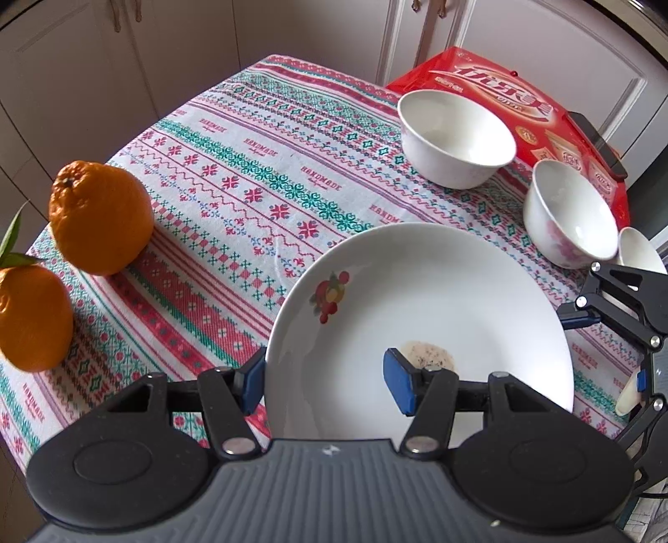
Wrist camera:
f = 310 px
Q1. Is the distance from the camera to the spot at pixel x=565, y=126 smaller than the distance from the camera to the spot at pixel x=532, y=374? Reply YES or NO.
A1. NO

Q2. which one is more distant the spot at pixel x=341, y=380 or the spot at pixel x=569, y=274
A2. spot at pixel x=569, y=274

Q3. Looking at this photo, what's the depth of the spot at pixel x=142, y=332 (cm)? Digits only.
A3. 18.8

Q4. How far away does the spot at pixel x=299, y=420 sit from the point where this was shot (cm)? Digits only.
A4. 13.4

